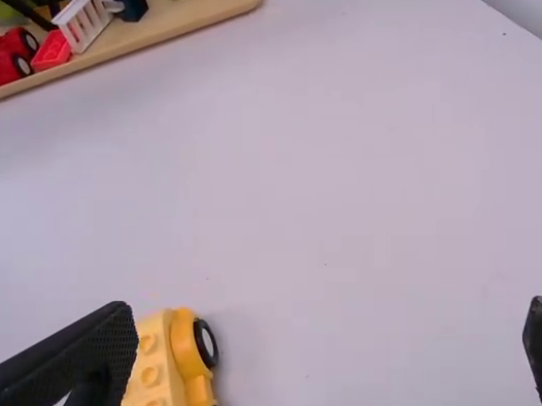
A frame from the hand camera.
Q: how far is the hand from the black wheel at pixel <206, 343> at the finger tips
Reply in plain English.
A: 15.5 centimetres, roughly.
